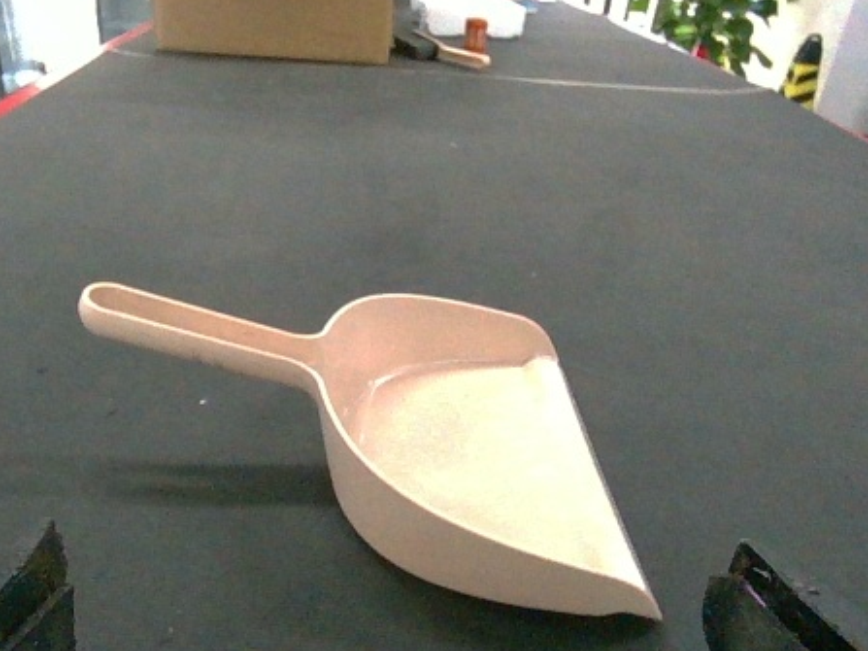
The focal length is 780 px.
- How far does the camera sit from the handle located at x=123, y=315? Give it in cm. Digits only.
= 38.4
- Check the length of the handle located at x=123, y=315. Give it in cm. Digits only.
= 12.2
